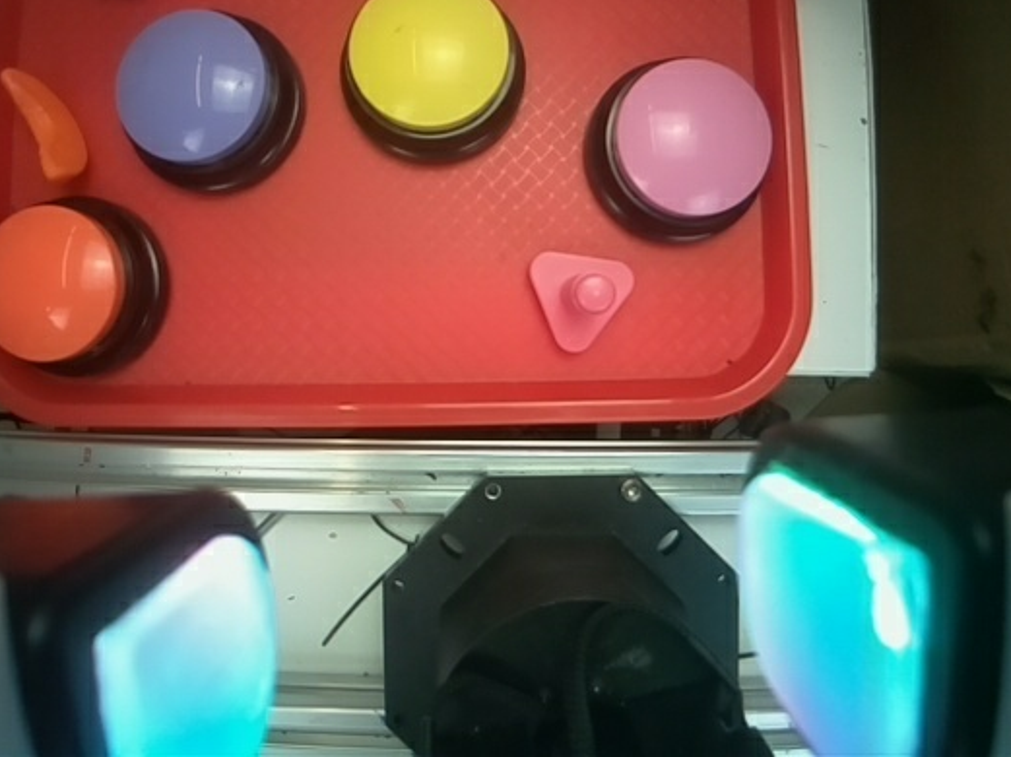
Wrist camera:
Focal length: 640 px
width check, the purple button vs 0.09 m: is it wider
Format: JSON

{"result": false}

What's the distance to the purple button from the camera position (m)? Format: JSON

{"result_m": 0.264}

